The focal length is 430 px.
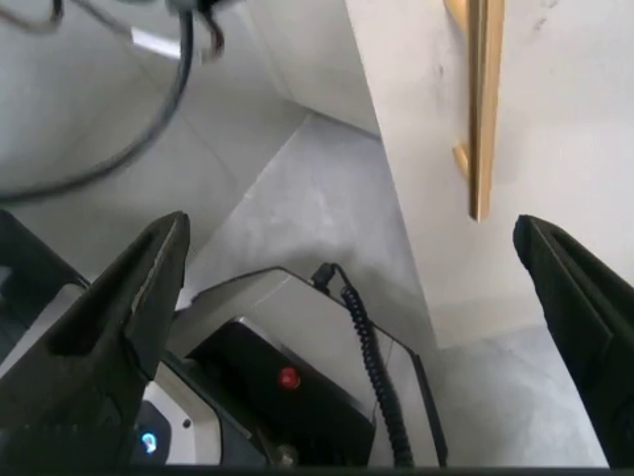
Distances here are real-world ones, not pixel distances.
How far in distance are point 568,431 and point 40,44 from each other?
0.938 metres

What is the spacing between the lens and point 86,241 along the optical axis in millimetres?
797

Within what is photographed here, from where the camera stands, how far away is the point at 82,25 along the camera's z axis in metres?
0.599

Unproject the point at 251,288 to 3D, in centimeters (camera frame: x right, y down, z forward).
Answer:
(-10.1, 8.0, 68.1)

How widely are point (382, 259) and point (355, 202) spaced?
0.489 feet

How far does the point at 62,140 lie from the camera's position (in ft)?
2.202

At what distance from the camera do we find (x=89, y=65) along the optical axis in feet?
2.072

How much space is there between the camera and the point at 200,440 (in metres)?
0.398

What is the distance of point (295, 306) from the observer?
648 millimetres

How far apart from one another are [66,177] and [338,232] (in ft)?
1.706

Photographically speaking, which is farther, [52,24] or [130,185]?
[130,185]

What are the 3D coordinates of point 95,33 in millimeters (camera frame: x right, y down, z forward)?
(-312, -288, 616)

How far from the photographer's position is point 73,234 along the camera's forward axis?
0.772 metres

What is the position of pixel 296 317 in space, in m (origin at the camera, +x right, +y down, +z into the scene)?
(-0.029, 0.118, 0.642)

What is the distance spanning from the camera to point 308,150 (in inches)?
41.17

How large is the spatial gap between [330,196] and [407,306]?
30.8 centimetres

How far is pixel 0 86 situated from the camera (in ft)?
1.895

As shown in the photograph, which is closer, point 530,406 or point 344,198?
point 530,406

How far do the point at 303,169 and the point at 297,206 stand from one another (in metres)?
0.095

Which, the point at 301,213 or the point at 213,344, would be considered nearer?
the point at 213,344

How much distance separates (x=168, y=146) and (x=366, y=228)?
0.425 metres
